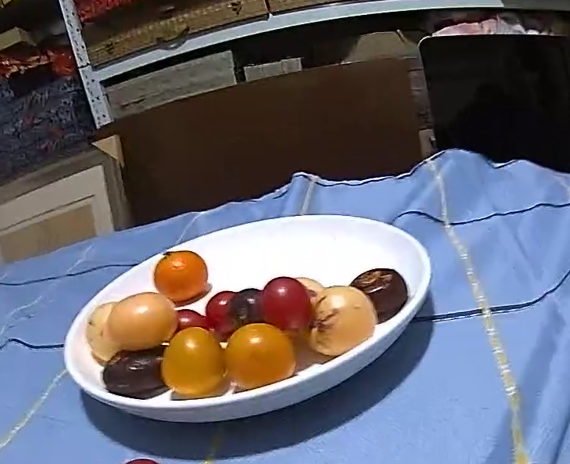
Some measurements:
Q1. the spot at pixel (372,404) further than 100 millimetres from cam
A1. Yes

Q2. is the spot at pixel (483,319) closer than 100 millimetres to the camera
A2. No

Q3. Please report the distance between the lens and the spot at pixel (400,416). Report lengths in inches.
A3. Approximately 8.9 inches

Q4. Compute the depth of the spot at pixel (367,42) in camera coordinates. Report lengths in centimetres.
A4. Approximately 128.7 centimetres

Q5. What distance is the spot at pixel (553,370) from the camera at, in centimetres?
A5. Approximately 19.9 centimetres

